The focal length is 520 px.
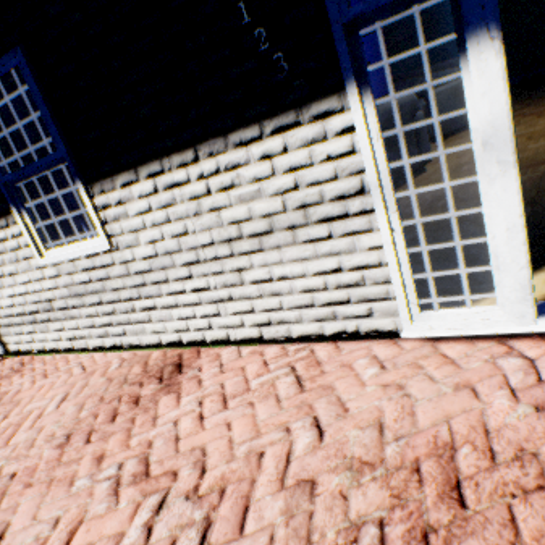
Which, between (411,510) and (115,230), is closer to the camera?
(411,510)

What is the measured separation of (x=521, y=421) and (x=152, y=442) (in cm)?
208

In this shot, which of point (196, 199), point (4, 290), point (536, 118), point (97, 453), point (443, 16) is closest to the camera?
point (97, 453)

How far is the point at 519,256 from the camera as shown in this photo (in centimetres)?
297

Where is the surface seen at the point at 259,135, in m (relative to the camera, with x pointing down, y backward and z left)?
(-0.82, -3.35, 0.10)

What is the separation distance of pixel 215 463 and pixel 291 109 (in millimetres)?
2082

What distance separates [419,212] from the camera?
578 cm

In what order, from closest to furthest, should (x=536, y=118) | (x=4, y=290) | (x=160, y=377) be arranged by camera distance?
(x=160, y=377) → (x=4, y=290) → (x=536, y=118)

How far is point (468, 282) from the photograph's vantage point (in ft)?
12.7

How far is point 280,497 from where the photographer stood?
7.87ft

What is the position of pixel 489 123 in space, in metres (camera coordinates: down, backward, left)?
(-0.69, -2.79, -1.02)

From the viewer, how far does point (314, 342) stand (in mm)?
3988

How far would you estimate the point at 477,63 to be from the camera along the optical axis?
2716 mm

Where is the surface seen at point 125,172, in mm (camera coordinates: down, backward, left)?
(-740, -3938, 1128)

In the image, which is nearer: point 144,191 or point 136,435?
point 136,435

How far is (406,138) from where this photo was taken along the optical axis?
22.9 ft

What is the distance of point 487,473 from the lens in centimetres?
225

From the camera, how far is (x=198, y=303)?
13.7 ft

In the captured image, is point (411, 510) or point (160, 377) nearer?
point (411, 510)

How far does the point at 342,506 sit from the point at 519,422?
0.93 metres

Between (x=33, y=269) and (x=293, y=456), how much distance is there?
356 centimetres

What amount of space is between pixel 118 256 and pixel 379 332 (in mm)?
2240

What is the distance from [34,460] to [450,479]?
273cm
